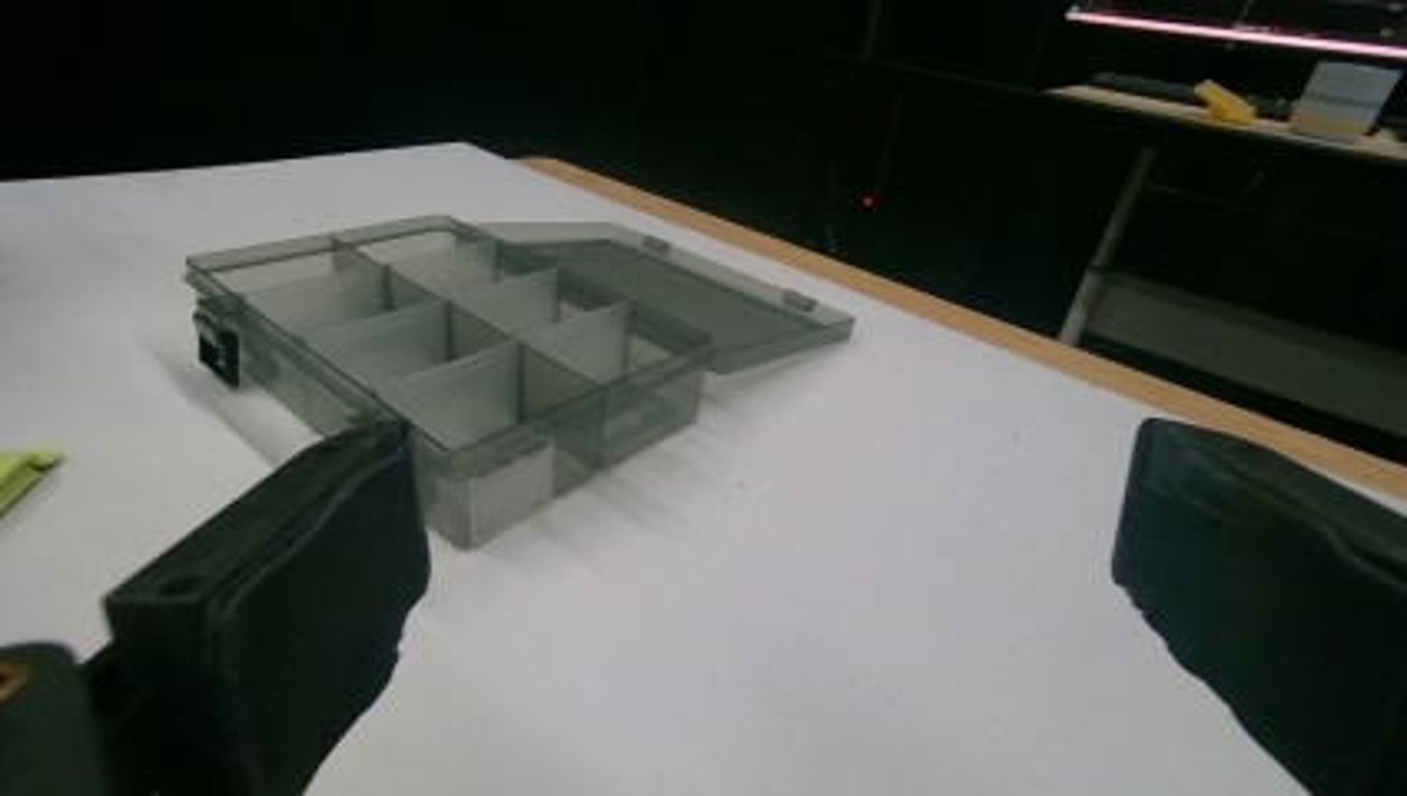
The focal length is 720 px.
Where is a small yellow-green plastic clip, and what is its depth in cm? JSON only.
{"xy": [44, 459], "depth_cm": 24.6}
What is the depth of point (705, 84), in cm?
164.9
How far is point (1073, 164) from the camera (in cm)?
177.7
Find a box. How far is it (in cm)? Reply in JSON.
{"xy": [529, 339], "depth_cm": 28.8}
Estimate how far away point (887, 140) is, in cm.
204.4
